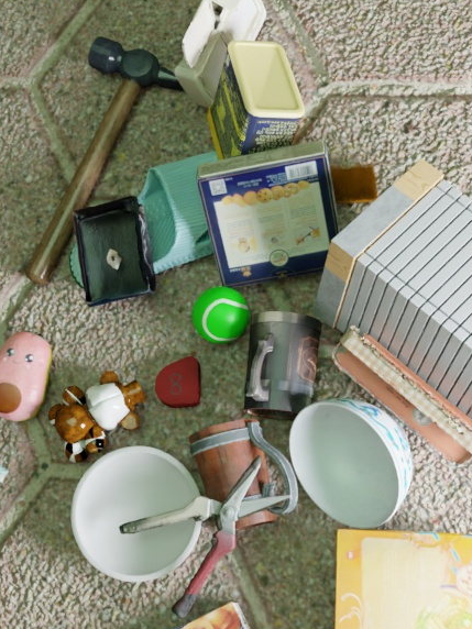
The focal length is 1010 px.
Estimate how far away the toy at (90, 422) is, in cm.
116.7
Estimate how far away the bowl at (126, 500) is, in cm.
113.6
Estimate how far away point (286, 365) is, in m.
1.066
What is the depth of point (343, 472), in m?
1.036
